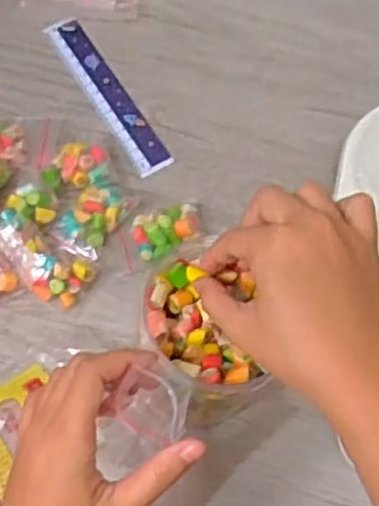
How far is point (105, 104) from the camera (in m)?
0.55
